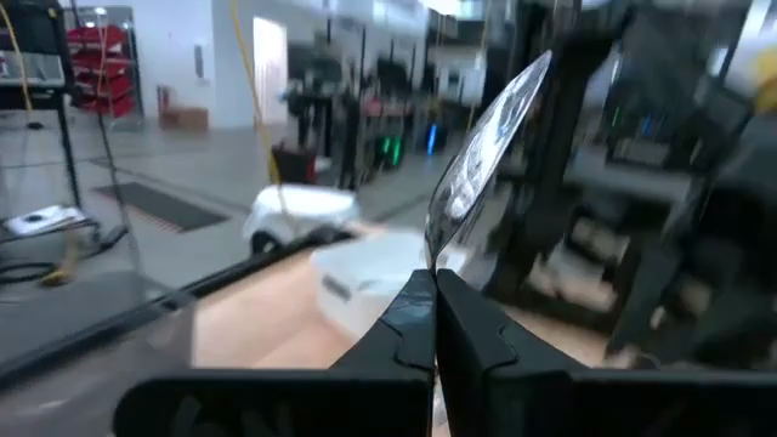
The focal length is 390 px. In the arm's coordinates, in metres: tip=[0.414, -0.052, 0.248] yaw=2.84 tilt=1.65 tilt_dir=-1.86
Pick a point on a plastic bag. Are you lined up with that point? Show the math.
Plastic bag: at (488, 134)
Going straight down, the gripper lands at: (427, 290)
Error right in the picture: about 0.009 m
Error up in the picture: about 0.005 m
Picture right, in the arm's axes = (cos(yaw), sin(yaw)) = (cos(2.84), sin(2.84)) = (-0.955, 0.297)
Picture up, in the arm's axes = (-sin(yaw), cos(yaw)) = (-0.297, -0.955)
Move = error right * picture right + error up * picture up = 0.009 * (-0.955, 0.297) + 0.005 * (-0.297, -0.955) = (-0.010, -0.002) m
Goal = tip + move = (0.414, -0.052) + (-0.010, -0.002) = (0.404, -0.054) m
Length of the move = sqrt((-0.010)^2 + (-0.002)^2) = 0.010 m
Lined up (within 0.02 m)? 0.010 < 0.02, so yes
